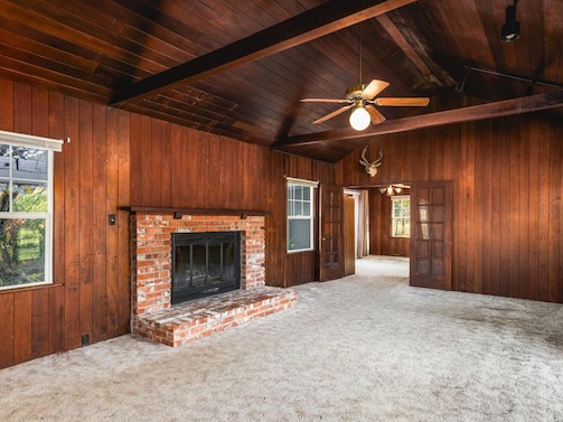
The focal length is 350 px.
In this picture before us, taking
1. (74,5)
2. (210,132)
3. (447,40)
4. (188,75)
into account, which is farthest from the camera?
(210,132)

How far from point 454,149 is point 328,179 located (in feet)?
8.68

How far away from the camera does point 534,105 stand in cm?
392

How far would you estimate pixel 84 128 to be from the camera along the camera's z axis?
3893 mm

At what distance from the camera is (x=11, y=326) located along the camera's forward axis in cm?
338

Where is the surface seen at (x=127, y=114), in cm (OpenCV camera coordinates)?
(-182, -114, 426)

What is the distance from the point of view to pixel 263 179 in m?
6.23

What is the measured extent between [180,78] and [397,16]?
239cm

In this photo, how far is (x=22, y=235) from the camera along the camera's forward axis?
3545mm

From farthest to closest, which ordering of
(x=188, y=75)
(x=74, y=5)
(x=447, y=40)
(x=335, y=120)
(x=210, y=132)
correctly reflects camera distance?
(x=335, y=120)
(x=210, y=132)
(x=447, y=40)
(x=188, y=75)
(x=74, y=5)

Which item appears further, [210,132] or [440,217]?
[440,217]

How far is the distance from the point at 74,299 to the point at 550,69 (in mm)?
5922

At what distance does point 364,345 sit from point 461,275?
3706 mm

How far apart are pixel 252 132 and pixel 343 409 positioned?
4203mm

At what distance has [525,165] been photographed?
5.81 m

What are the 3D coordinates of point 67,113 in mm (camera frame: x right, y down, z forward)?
(-2213, -1013, 3764)

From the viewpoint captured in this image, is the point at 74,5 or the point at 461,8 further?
the point at 461,8

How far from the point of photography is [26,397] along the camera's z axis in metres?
2.77

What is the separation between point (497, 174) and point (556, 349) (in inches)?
136

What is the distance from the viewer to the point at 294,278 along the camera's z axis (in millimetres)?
6945

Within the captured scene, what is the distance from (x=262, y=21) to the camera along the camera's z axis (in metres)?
3.29

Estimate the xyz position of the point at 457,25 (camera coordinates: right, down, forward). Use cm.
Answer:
(185, -195, 360)

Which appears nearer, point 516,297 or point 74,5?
point 74,5
